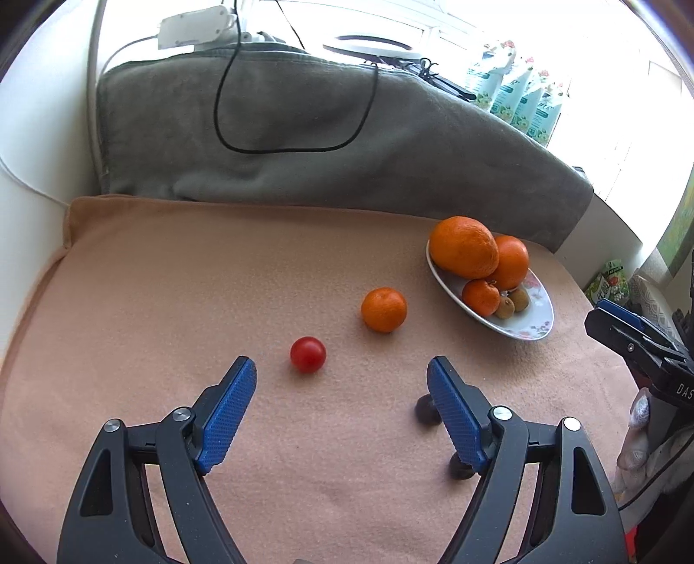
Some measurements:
Operator: Depth of pixel (206, 135) from the viewer?
Robot: Close to 230 millimetres.
Operator: Depth of pixel (395, 419) from the viewer?
Robot: Close to 166 millimetres.
Operator: Depth of pixel (535, 210) from the viewer?
Robot: Close to 361 millimetres.
